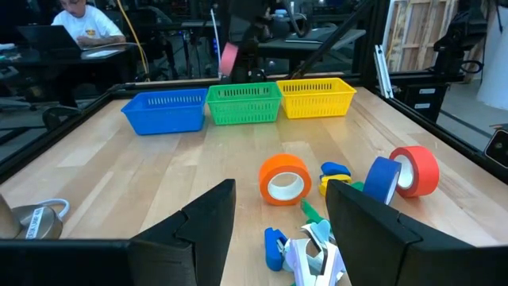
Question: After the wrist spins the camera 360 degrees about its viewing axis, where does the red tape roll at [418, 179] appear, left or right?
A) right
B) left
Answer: A

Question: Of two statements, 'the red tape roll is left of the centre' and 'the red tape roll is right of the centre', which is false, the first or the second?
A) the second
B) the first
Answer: B

